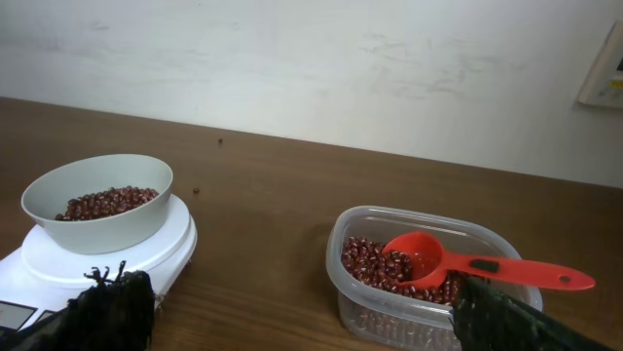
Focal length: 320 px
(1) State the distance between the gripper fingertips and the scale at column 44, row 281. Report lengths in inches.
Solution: It's 10.9 inches.
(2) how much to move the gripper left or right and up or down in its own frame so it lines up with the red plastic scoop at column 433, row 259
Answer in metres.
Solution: To line the gripper up with the red plastic scoop at column 433, row 259 in its own frame, it should move 0.112 metres right and 0.117 metres down.
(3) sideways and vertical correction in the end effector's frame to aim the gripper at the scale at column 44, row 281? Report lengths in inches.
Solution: Aligning the claw with the scale at column 44, row 281 in the gripper's frame takes 8.6 inches left and 4.5 inches down.
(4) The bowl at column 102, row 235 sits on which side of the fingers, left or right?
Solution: I'm going with left.
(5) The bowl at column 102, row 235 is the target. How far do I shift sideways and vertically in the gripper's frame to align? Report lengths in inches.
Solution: To center the bowl at column 102, row 235 on the tool axis, the gripper moves 6.7 inches left and 3.2 inches down.
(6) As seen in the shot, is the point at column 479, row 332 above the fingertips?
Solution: No.
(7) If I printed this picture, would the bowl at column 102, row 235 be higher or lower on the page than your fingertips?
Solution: The bowl at column 102, row 235 is higher in the picture.
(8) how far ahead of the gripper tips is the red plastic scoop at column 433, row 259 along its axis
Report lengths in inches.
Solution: That'd be 6.1 inches.
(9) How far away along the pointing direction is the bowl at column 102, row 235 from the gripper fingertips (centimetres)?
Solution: Around 14.1 centimetres forward.
